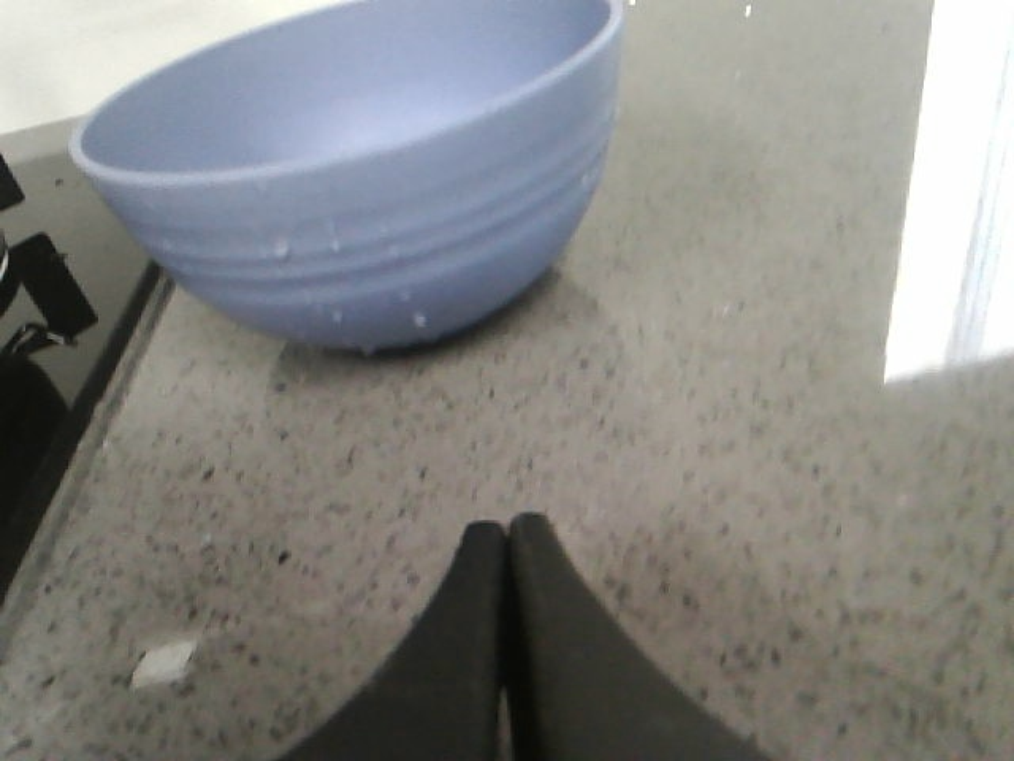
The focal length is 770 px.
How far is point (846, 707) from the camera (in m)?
0.13
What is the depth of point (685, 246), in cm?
25.0
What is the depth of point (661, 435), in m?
0.18
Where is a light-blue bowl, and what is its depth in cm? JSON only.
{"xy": [365, 173], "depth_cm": 15.8}
